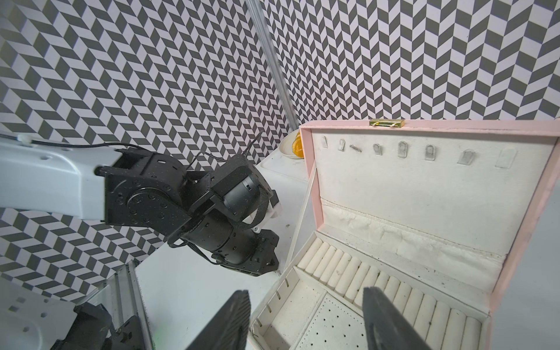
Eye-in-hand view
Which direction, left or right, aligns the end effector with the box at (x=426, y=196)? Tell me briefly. Easy: right.
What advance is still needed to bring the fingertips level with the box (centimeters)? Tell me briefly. About 12.3 cm along the axis.
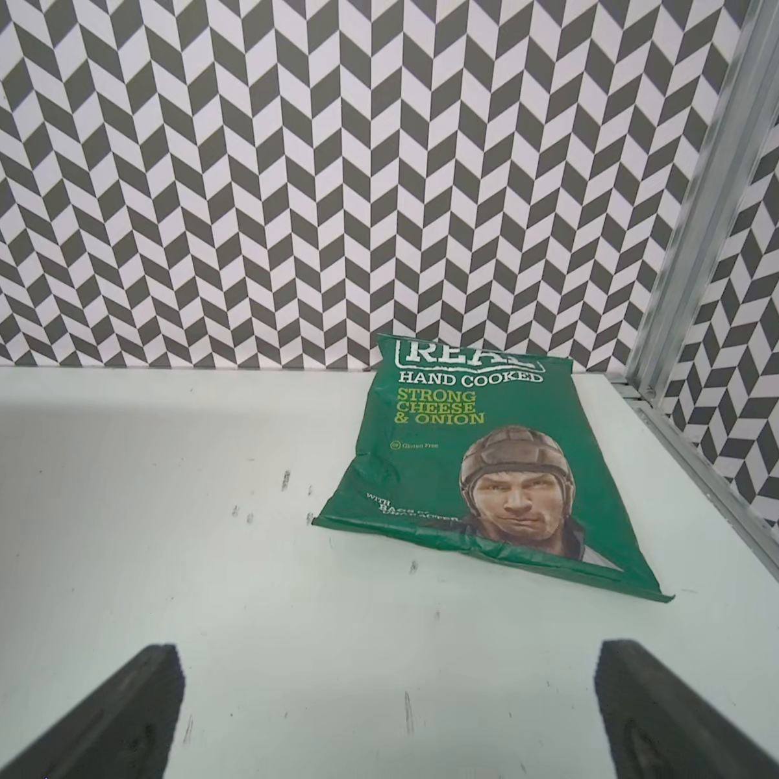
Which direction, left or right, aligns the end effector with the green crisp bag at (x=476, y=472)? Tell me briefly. Easy: right.
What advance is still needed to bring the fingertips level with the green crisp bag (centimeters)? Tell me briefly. About 17.2 cm along the axis.
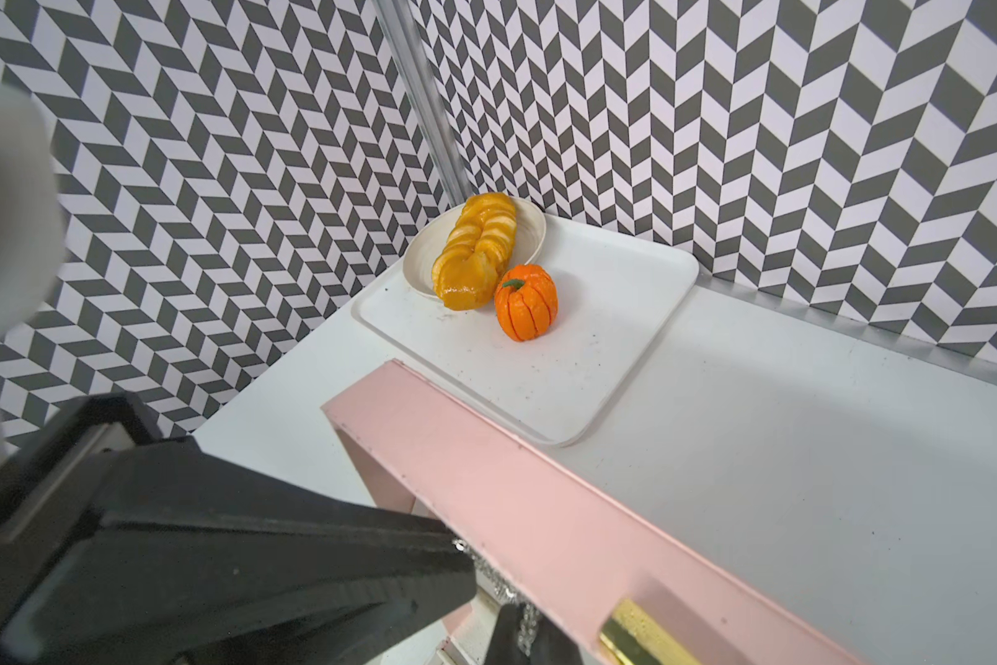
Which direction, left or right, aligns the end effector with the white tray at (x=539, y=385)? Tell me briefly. Easy: right.
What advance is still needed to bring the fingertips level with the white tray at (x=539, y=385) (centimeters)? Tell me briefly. About 29.7 cm along the axis.
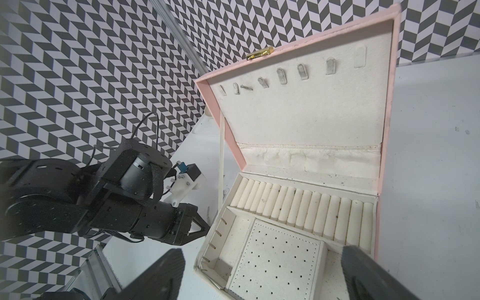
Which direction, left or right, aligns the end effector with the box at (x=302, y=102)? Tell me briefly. Easy: right.
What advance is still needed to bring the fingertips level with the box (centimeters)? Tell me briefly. About 15.0 cm along the axis.
